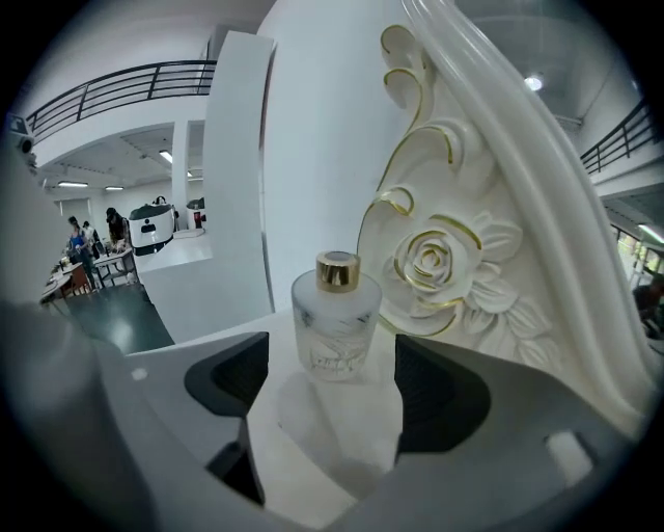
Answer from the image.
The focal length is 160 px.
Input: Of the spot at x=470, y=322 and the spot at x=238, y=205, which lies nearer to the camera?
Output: The spot at x=470, y=322.
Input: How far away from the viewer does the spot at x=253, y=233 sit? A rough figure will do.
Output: 76 centimeters.
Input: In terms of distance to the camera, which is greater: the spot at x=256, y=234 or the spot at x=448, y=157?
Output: The spot at x=256, y=234.
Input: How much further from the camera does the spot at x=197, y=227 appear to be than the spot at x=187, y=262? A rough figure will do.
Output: 67 centimeters.
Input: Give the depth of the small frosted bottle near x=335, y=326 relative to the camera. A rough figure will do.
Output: 10 centimeters.
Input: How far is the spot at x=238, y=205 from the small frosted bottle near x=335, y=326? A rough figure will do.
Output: 79 centimeters.
